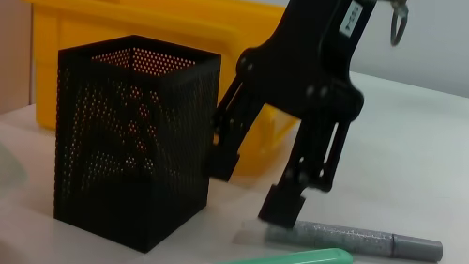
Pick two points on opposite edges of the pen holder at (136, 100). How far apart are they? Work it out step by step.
Physical size ≈ 13.5 cm
Opposite edges: (121, 242), (141, 37)
Size in the image = sqrt((141 - 121)^2 + (242 - 37)^2) = 206 px
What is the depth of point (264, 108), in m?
0.423
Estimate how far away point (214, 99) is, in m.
0.377
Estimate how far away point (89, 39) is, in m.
0.449
